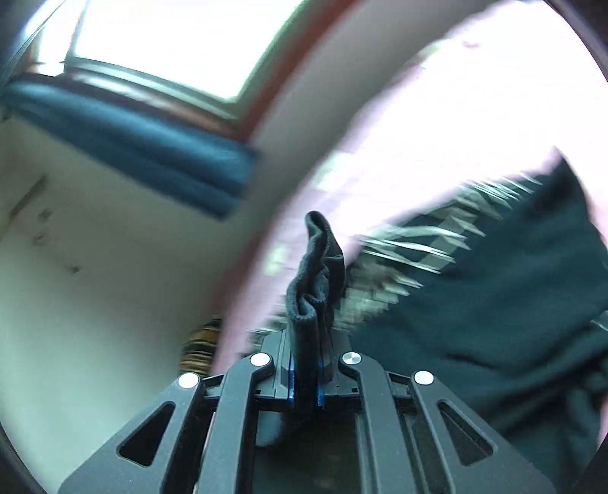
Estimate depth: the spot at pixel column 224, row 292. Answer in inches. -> It's about 44.5 in away.
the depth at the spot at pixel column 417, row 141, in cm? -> The depth is 30.0 cm.
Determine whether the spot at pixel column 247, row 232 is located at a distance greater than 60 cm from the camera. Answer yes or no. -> Yes
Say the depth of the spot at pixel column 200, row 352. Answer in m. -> That's 0.800 m.
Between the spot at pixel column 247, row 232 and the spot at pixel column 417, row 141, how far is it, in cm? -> Roughly 82.0 cm.
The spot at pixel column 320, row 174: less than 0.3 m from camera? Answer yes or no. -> No
